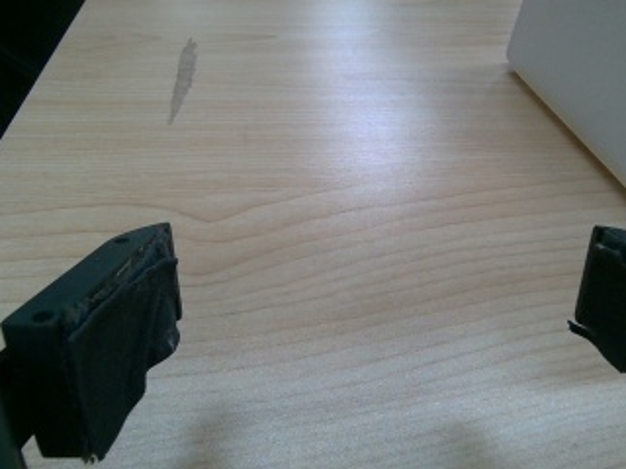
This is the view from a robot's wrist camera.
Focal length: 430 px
Does pixel (x=593, y=395) appear closer to the camera than pixel (x=623, y=165) in this picture? yes
Does pixel (x=595, y=393) appear closer to the camera than pixel (x=261, y=47) in this picture? yes
Does pixel (x=380, y=36) appear closer to the camera than pixel (x=280, y=98) in this picture? no
Give me the range from the camera to pixel (x=540, y=423). Give it in centimeters. Tell me briefly. It's about 11.2 centimeters away.
dist pixel (x=380, y=36) to pixel (x=623, y=165) (centimeters)? Tell me briefly. I get 17.2 centimeters.
